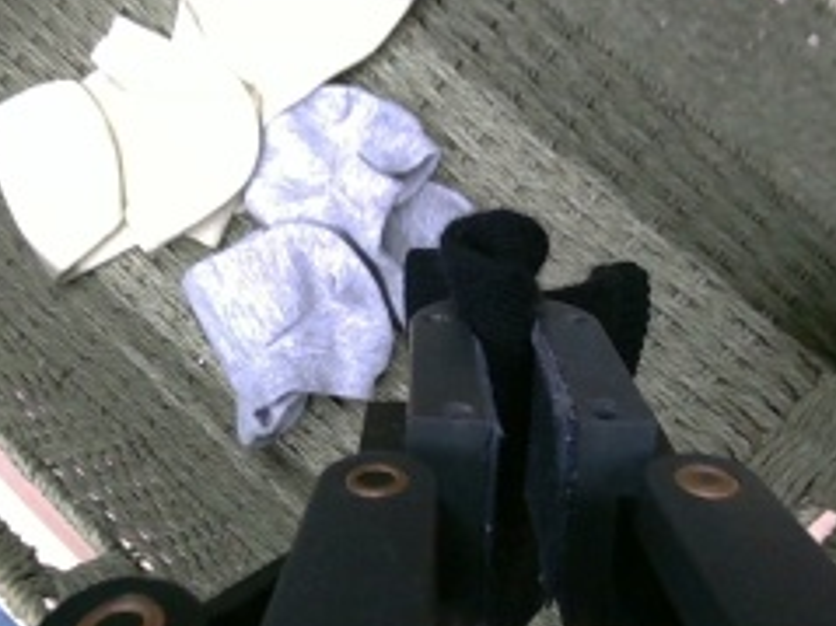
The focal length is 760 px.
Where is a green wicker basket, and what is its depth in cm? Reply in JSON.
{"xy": [666, 99], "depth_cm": 29.3}
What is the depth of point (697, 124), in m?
0.29
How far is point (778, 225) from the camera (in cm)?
28.6
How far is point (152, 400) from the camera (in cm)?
32.3
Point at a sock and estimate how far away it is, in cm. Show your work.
Position in the image: (288, 299)
Endpoints: (219, 354), (383, 293)
Span in pixels = √((383 − 219)² + (354 − 293)²) = 175 px
Physical span ≈ 7.1 cm
Depth = focal length × physical span / span in pixels = 760 × 7.1 / 175 = 30.8 cm
